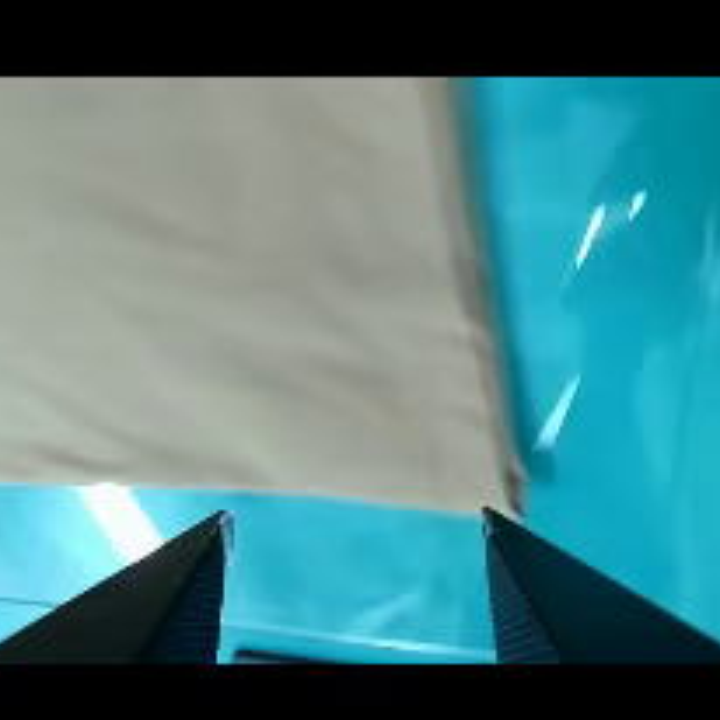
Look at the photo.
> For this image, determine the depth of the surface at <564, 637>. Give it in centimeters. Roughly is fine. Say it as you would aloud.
Thirteen centimetres
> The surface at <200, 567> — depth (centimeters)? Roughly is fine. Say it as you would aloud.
Fourteen centimetres
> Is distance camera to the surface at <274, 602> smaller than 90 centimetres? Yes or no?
Yes
